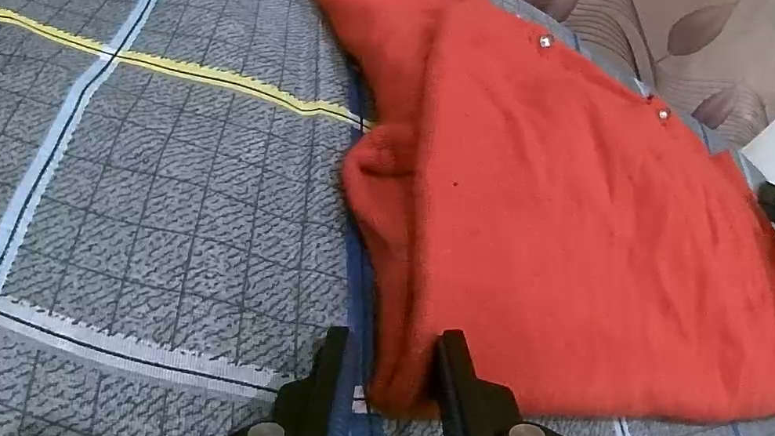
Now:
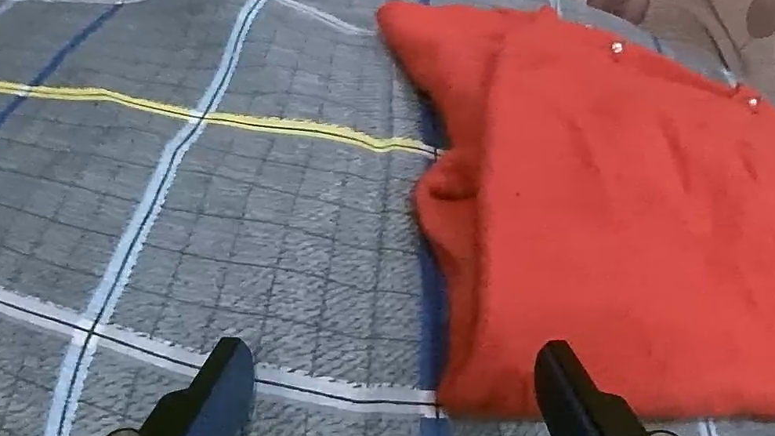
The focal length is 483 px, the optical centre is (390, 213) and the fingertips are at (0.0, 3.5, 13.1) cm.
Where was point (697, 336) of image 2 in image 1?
[618, 338]
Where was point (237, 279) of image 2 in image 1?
[150, 246]
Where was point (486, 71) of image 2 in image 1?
[421, 46]
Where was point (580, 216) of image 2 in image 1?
[514, 210]
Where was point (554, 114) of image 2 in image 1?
[490, 100]
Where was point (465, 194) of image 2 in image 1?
[396, 172]
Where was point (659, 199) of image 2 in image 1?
[586, 200]
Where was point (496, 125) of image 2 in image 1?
[435, 105]
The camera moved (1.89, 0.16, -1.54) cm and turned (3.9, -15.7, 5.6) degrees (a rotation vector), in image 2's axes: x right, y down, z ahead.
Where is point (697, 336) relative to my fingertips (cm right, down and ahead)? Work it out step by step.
In image 1: (618, 338)
Lens distortion: too large to triangulate
Depth ≈ 14.9 cm
Right of the camera ≈ 11.4 cm
Down from the camera ≈ 4.6 cm
From the fingertips = (right, down, depth) − fingertips = (11.4, 4.6, 14.9) − (0.0, 3.5, 13.1) = (11.4, 1.1, 1.8) cm
If I closed now, would that point be between the fingertips? no
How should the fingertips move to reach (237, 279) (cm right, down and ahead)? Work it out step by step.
In image 1: (150, 246)
Lens distortion: too large to triangulate
Depth ≈ 14.5 cm
Right of the camera ≈ -4.8 cm
Down from the camera ≈ 2.1 cm
From the fingertips = (right, down, depth) − fingertips = (-4.8, 2.1, 14.5) − (0.0, 3.5, 13.1) = (-4.8, -1.4, 1.4) cm
If I closed now, would that point be between the fingertips? no
